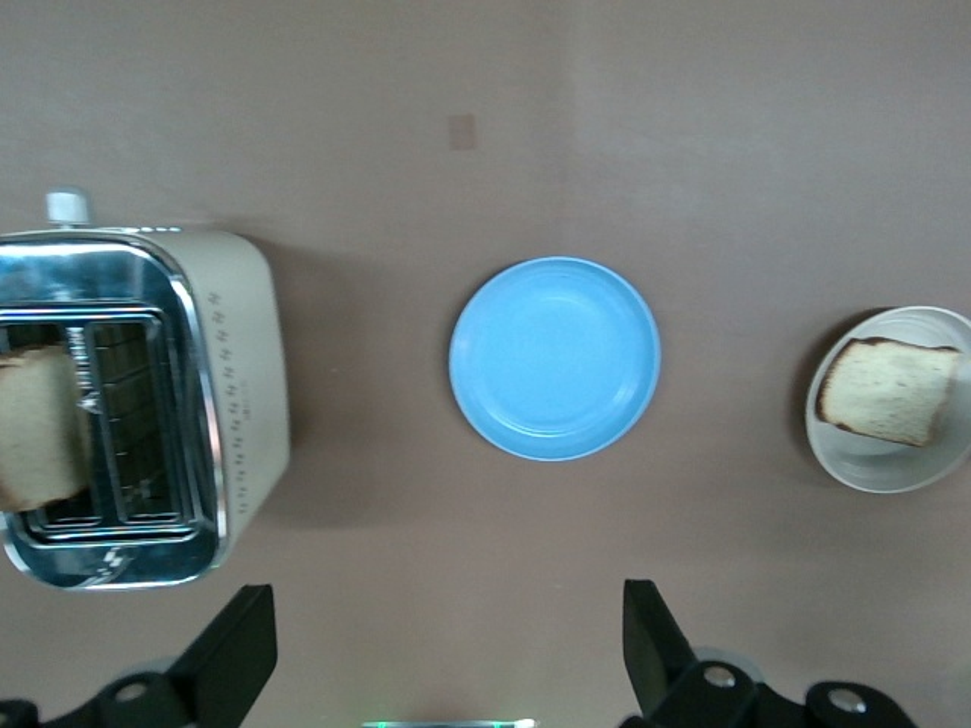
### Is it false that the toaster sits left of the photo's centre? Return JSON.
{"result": "no"}

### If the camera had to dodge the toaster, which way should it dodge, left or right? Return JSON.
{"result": "right"}

